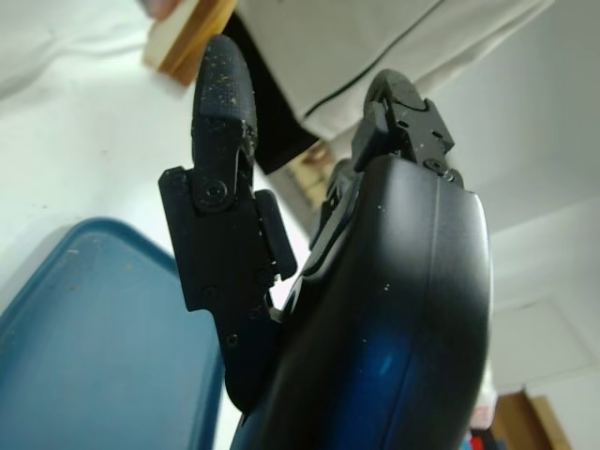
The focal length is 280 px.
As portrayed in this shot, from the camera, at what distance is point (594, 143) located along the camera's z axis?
186.6 cm

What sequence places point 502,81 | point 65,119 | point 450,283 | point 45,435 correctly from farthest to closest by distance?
point 502,81, point 65,119, point 45,435, point 450,283

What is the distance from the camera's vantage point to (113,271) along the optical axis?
0.20m

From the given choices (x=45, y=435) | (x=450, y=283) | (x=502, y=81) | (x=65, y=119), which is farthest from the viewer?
(x=502, y=81)

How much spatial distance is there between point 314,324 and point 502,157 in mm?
2719

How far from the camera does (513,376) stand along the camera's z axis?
2.06 m

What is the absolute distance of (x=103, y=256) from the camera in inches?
7.76

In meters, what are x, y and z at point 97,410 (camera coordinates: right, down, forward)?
(-0.112, 0.111, 0.161)

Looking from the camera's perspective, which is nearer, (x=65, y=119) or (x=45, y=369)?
(x=45, y=369)

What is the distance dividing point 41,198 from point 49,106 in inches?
3.00

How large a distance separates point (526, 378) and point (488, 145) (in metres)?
1.75

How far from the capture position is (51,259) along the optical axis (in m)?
0.17

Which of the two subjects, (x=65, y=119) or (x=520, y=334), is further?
(x=520, y=334)

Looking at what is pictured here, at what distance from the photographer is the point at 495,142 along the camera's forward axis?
214.7cm

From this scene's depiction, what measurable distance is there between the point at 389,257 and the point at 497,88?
2604 millimetres

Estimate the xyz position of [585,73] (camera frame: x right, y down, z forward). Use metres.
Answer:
(1.924, -0.953, 1.742)

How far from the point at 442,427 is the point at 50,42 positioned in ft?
1.10

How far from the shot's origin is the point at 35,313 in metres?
0.15

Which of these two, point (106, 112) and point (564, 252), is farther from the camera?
point (564, 252)

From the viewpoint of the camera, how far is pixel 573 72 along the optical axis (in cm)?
177.1

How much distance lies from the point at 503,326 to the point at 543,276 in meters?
0.51

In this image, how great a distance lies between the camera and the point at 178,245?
0.07 m

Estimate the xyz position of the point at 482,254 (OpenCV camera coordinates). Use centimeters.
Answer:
(4.7, 0.8, 6.9)
